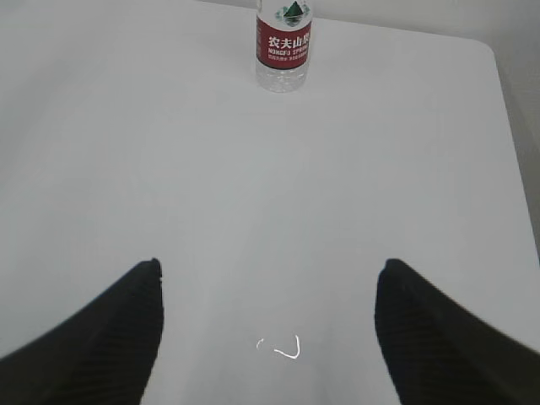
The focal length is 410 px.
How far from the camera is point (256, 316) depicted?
339 mm

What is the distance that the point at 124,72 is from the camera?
52.0 cm

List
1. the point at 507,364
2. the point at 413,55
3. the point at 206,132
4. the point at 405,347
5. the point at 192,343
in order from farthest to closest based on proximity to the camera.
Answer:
the point at 413,55, the point at 206,132, the point at 192,343, the point at 405,347, the point at 507,364

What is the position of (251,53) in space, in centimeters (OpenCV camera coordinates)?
(-2.7, -17.9, 55.7)

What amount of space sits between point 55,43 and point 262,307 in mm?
448

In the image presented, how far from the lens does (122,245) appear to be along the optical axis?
0.374 m

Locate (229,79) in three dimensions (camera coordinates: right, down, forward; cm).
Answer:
(-5.3, -13.5, 52.2)

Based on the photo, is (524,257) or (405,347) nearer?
(405,347)

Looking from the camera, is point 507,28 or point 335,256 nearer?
point 335,256

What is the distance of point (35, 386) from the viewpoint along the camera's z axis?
0.208 feet

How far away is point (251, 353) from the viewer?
1.056 feet

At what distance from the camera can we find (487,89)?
0.532m

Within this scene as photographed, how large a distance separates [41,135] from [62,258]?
0.160 meters

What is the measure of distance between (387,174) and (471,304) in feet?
0.487

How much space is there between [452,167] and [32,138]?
1.478ft

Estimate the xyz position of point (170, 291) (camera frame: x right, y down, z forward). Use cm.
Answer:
(-8.5, 8.8, 34.9)

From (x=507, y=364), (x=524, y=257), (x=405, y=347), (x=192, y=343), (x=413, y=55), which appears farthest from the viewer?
(x=413, y=55)

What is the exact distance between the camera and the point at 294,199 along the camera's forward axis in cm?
41.3

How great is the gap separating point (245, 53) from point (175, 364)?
1.305 feet

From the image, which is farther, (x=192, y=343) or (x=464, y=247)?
(x=464, y=247)

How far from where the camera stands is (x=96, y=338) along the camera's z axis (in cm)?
7.8

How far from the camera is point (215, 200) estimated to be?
0.408 metres

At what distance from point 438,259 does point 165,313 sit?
244 millimetres
